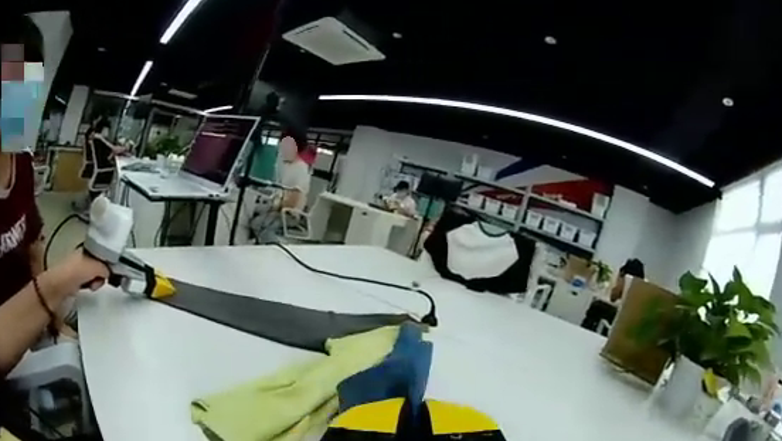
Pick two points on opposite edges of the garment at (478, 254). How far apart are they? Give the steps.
Actual span ~ 46.4 cm
Edges: (429, 234), (529, 275)
Apparent span = sqrt((529 - 429)**2 + (275 - 234)**2) = 108 px
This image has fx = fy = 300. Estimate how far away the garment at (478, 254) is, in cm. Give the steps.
Distance = focal length * actual span / apparent span = 300 * 46.4 / 108 = 128.9 cm
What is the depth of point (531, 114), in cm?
325.7
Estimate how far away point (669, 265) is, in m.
3.672
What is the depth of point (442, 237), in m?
1.297
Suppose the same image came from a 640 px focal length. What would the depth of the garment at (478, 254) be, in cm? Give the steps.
Distance = focal length * actual span / apparent span = 640 * 46.4 / 108 = 275.0 cm
